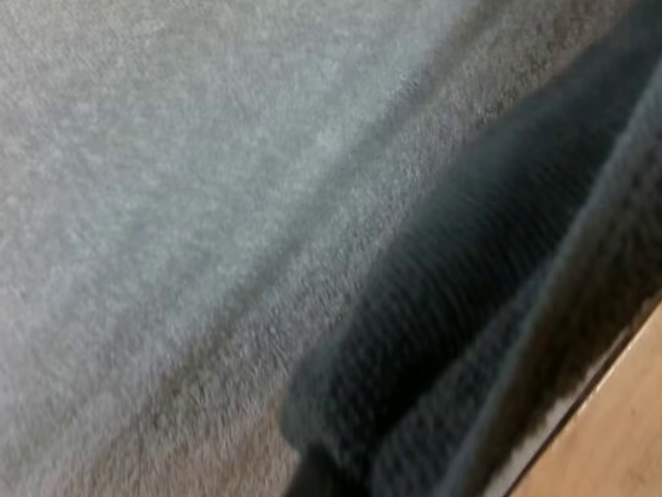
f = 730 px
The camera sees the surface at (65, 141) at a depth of 352 millimetres.
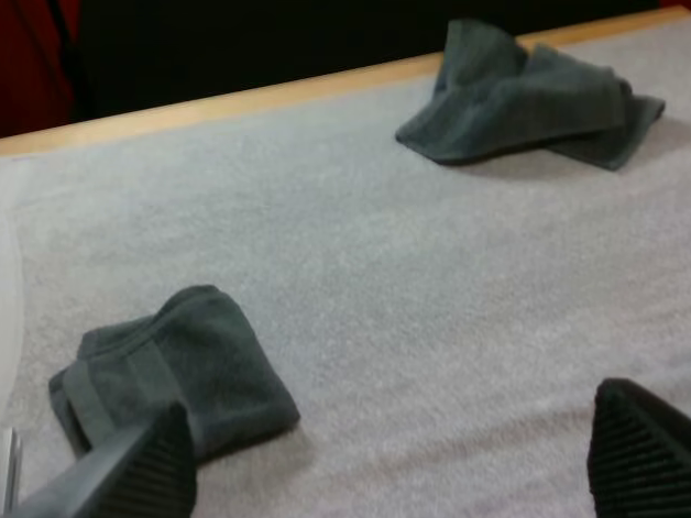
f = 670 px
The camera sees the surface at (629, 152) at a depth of 683 millimetres.
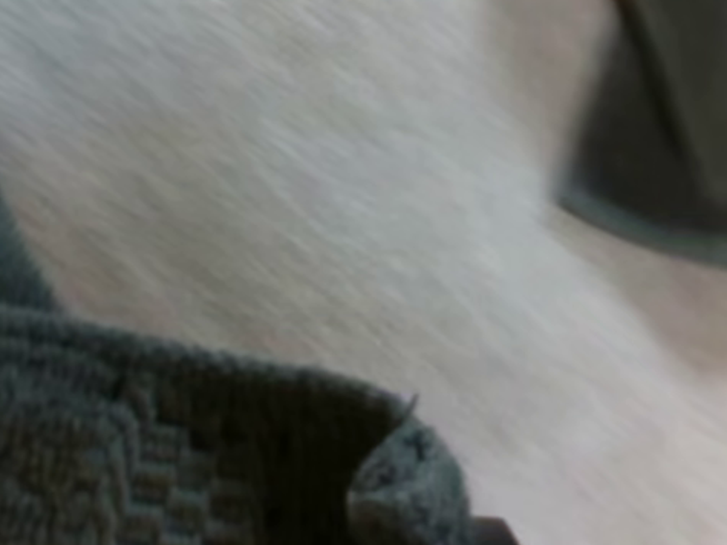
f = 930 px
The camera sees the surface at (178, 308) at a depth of 324 millimetres.
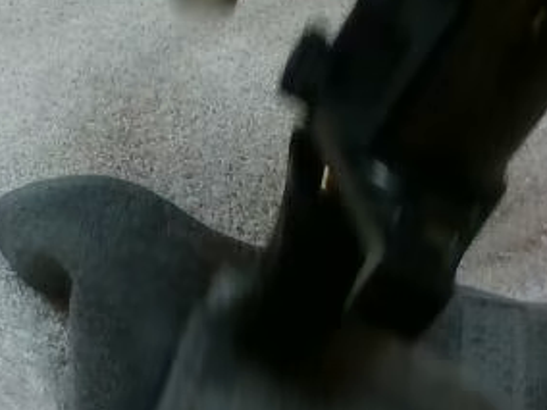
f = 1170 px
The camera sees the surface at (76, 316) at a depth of 404 millimetres.
